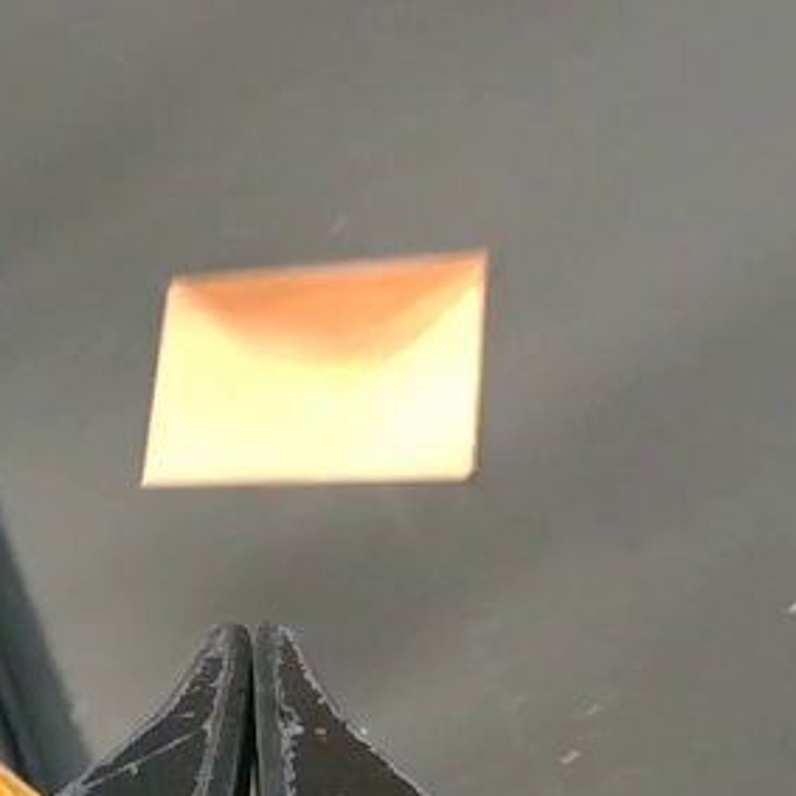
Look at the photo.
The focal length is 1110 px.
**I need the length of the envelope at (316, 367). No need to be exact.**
~17cm

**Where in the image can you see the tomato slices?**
I can't find the tomato slices in this picture.

